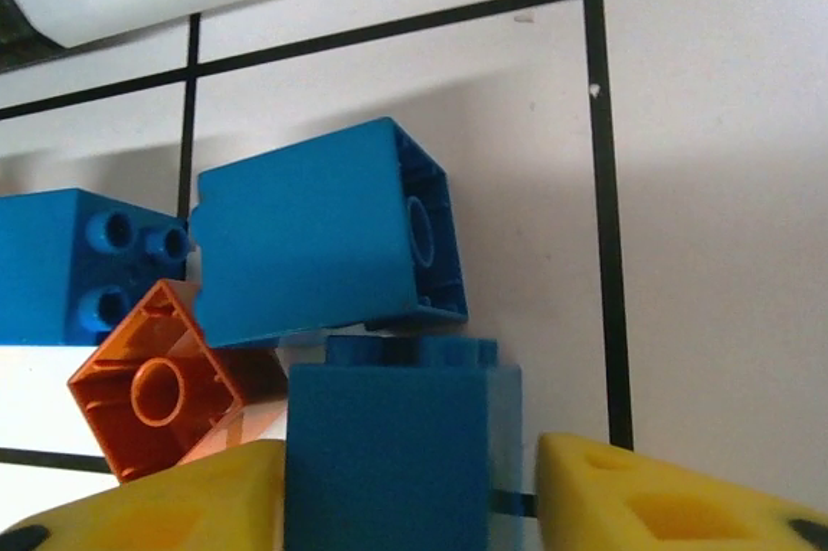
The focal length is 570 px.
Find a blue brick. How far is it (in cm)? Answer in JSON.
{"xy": [45, 266], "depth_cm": 11.3}
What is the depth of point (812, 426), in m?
0.090
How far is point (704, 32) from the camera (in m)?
0.104
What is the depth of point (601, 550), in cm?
6.2
